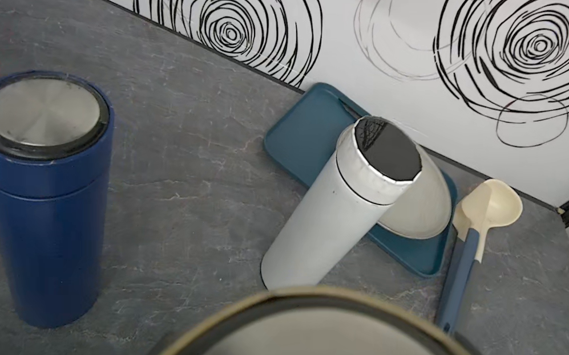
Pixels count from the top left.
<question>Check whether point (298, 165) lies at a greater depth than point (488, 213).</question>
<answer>No.</answer>
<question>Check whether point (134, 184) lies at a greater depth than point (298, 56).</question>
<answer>No.</answer>
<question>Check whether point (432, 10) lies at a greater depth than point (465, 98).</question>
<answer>No.</answer>
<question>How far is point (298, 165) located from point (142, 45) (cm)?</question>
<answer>Around 29.2 centimeters.</answer>
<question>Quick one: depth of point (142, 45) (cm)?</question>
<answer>It's roughly 58.1 centimeters from the lens.</answer>
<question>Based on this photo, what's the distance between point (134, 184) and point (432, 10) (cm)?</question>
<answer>Close to 48.4 centimeters.</answer>
